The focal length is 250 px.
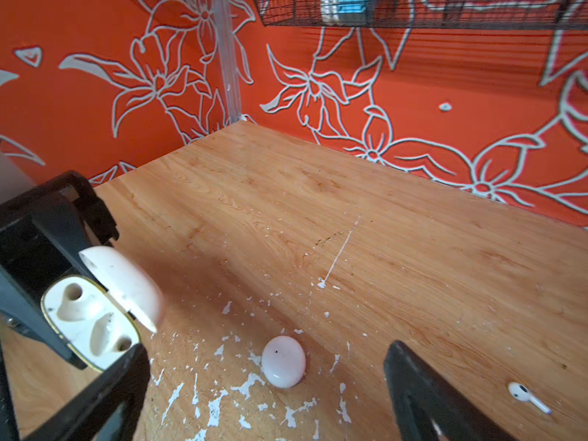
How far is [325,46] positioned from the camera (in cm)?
59.2

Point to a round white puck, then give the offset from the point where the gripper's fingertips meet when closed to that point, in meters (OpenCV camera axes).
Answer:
(282,360), offset (-0.003, 0.097, 0.182)

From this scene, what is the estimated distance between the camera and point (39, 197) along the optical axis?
0.14 m

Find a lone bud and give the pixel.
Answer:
(529, 397)

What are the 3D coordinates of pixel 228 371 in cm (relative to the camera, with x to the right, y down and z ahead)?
(-7.8, 16.4, 28.5)

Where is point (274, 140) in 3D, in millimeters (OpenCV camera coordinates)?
(-61, -225, 729)

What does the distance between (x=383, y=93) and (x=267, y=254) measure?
43.3 centimetres

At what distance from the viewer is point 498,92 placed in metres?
0.47

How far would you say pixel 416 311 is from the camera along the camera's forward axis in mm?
349

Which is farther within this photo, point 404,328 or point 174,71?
point 174,71

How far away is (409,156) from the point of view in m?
0.61

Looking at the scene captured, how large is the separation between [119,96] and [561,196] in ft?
3.11

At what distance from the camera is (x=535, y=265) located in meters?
0.41

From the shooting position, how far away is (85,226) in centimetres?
14.4

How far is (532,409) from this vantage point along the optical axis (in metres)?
0.28

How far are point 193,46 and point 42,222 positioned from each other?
0.73 metres

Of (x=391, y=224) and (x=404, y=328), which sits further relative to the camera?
(x=391, y=224)

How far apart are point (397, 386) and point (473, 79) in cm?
56.2
